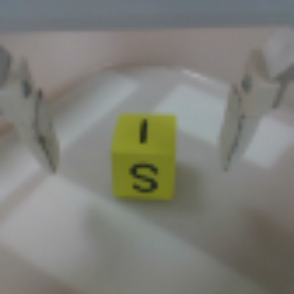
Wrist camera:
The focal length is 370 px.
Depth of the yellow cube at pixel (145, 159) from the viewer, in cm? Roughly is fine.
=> It's 18 cm away.
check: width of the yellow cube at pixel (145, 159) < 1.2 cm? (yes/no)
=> No.
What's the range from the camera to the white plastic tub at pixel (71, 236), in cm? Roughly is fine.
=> Maybe 18 cm.
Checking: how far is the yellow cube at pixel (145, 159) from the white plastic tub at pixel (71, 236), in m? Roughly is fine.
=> They're about 0.05 m apart.
